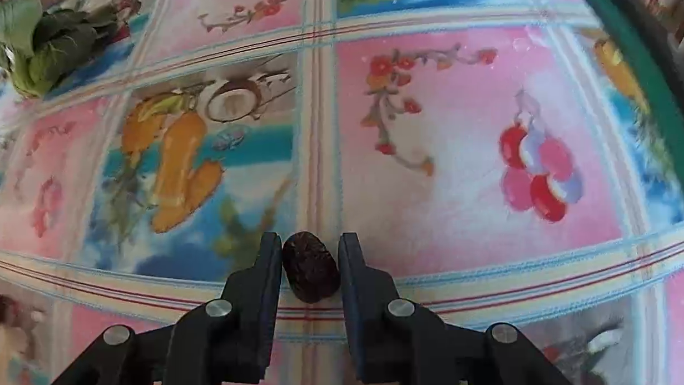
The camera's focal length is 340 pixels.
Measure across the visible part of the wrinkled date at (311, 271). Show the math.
Physical size ≈ 2.6 cm
Edge pixels: (296, 232), (322, 299)
Size in the image = √((322 − 296)² + (299 − 232)²) = 72 px
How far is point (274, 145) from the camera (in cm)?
15.7
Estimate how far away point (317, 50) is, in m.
0.181
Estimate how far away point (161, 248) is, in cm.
14.5
